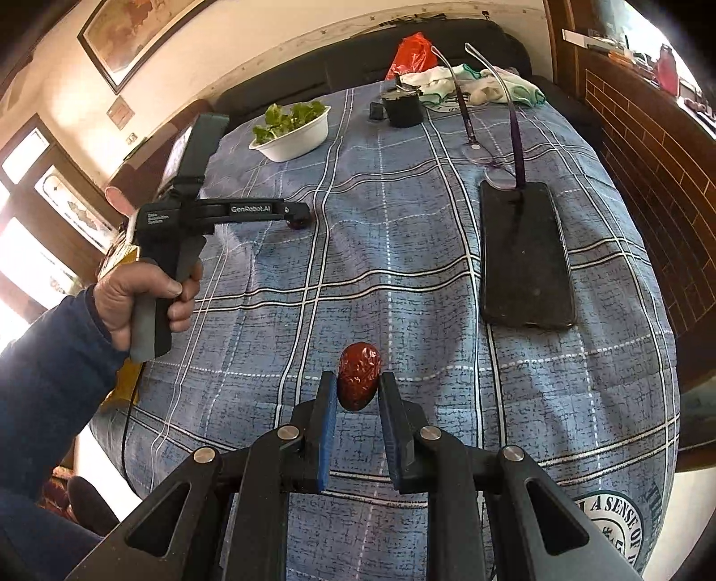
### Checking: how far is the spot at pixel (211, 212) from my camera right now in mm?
About 176 mm

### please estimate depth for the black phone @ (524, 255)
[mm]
About 188 mm

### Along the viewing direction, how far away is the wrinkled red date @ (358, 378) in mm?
About 117 mm

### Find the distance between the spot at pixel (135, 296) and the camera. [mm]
About 166 mm

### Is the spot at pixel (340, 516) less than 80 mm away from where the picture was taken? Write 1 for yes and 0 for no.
0

